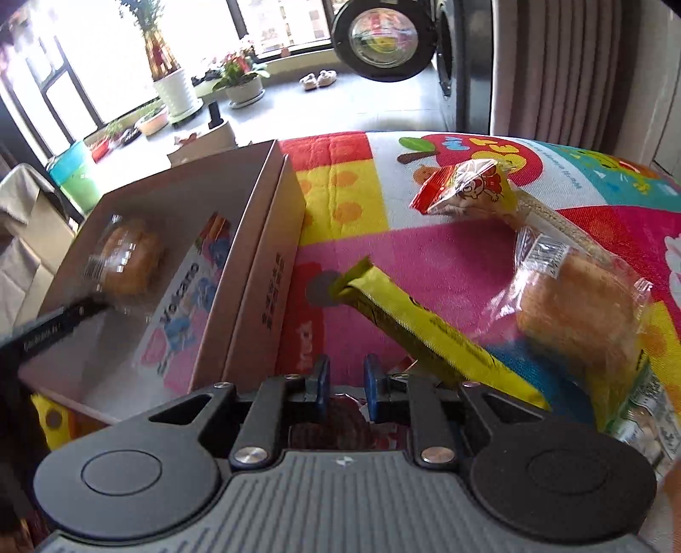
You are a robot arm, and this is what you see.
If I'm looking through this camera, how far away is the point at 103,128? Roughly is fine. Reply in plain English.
From the viewpoint of this photo, the point at 103,128 is 2371 mm away.
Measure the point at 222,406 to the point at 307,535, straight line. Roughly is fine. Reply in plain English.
Measured in 3D, the distance from the point at 222,406 to the point at 307,535 is 46 mm.
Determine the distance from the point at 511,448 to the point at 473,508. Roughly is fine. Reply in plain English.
The straight-line distance between the point at 511,448 and the point at 473,508 is 19 mm.
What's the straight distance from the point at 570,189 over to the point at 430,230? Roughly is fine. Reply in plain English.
A string stretched from the point at 570,189 to the point at 430,230 would measure 144 mm.
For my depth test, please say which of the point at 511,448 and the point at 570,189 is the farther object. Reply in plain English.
Between the point at 511,448 and the point at 570,189, the greater distance from the camera belongs to the point at 570,189.
